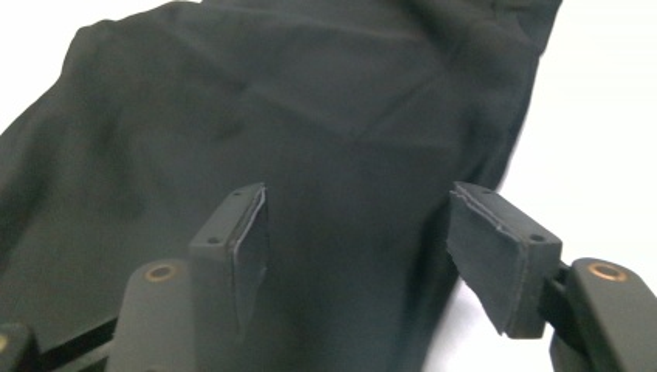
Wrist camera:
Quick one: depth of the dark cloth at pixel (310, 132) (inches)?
5.8 inches
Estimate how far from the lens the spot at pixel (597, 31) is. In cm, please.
17.4 centimeters
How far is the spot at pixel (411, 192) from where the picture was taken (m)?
0.126 meters
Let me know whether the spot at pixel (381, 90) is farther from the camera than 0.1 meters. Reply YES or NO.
YES
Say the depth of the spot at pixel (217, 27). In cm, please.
19.1 centimeters
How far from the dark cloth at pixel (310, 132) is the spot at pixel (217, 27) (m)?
0.098 meters
